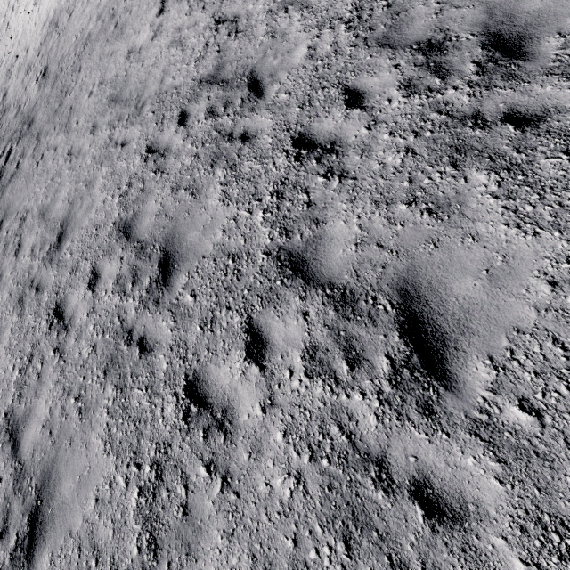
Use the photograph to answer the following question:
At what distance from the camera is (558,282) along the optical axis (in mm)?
2590

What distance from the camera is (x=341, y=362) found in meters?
3.13

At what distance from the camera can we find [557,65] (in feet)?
11.0

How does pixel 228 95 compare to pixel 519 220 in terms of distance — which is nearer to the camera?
pixel 519 220

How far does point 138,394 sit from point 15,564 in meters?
2.78

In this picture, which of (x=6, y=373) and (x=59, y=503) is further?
(x=6, y=373)

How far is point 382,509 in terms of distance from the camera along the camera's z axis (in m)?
2.52

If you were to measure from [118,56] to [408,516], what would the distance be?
46.6 ft

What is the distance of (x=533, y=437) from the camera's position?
2289mm

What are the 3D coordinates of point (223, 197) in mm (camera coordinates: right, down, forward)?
(-1072, -1541, 5008)

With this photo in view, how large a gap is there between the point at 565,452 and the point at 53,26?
24803 mm

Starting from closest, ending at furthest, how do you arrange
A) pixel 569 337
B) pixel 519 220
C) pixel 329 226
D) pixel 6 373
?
pixel 569 337 → pixel 519 220 → pixel 329 226 → pixel 6 373

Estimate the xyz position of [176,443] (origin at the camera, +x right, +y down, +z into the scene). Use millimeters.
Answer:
(-1368, 1999, 3604)

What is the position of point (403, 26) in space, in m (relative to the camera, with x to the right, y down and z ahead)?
(1.95, -4.24, 4.67)

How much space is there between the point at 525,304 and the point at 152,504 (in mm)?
4615

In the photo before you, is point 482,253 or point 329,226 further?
point 329,226

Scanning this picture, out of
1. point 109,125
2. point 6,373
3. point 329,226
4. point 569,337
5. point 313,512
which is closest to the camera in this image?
point 569,337

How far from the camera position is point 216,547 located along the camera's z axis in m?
2.96

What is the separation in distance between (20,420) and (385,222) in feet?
22.6

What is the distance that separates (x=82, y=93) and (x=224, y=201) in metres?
9.94

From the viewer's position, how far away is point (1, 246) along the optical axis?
8.37 metres

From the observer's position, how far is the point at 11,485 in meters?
4.55

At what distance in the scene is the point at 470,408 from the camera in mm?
2521
